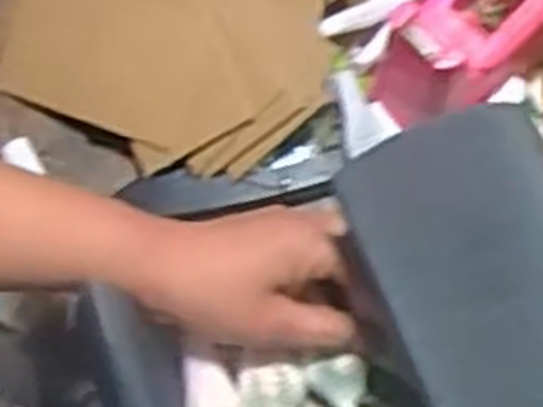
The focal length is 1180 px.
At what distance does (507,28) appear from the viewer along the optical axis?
0.69m

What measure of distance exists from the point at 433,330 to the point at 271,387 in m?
0.14

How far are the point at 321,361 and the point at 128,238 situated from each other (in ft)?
0.40

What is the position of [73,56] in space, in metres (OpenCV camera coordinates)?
(-0.126, -0.094, 0.753)

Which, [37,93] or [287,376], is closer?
[287,376]

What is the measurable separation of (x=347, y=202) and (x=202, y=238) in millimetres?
93

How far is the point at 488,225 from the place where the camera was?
0.50 metres

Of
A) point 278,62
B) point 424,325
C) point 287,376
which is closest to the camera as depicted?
point 424,325

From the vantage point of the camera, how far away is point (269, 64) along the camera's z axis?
28.55 inches

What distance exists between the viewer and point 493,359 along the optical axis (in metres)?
0.49

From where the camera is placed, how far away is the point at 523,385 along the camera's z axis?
48.9 centimetres

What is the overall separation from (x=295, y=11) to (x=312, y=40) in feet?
0.07

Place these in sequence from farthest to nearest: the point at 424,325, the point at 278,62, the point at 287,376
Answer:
the point at 278,62 → the point at 287,376 → the point at 424,325

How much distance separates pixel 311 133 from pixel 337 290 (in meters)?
0.15

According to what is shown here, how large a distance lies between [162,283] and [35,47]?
9.90 inches

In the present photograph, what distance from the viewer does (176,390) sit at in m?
0.63

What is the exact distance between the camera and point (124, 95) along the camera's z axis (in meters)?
0.75

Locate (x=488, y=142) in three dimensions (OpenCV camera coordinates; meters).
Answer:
(0.097, -0.027, 0.521)

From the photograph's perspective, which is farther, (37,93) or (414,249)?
(37,93)

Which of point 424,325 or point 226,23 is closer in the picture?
point 424,325

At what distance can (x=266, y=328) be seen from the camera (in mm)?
593

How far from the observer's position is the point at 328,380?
2.026 ft

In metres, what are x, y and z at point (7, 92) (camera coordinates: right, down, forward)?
(-0.171, -0.072, 0.773)
